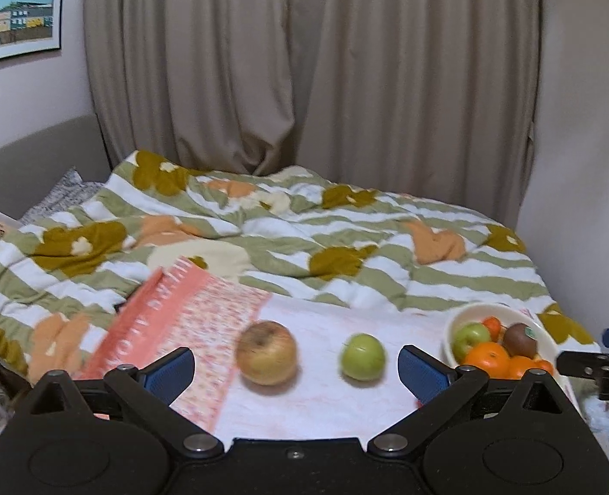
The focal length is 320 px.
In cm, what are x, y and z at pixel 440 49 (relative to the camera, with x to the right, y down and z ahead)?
(57.9, -86.1, 110.6)

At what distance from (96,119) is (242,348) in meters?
1.628

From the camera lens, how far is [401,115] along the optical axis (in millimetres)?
1302

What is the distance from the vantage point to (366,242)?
970mm

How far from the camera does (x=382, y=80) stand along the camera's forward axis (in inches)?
48.55

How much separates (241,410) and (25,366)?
709 millimetres

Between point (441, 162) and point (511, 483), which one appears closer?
point (511, 483)

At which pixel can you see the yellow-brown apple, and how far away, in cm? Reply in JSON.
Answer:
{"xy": [268, 352], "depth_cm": 32.1}

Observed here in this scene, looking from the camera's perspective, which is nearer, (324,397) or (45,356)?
(324,397)

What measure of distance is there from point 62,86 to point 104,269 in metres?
1.078

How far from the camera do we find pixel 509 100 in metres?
1.130

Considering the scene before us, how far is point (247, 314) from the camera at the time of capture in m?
0.445

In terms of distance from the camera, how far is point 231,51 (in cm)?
115.5

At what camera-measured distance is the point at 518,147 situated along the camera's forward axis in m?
1.173

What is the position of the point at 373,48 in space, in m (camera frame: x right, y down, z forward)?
(0.292, -0.851, 1.161)

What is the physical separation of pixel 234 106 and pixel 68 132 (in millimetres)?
808

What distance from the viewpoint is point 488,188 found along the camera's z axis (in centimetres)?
138.9

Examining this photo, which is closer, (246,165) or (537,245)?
(537,245)
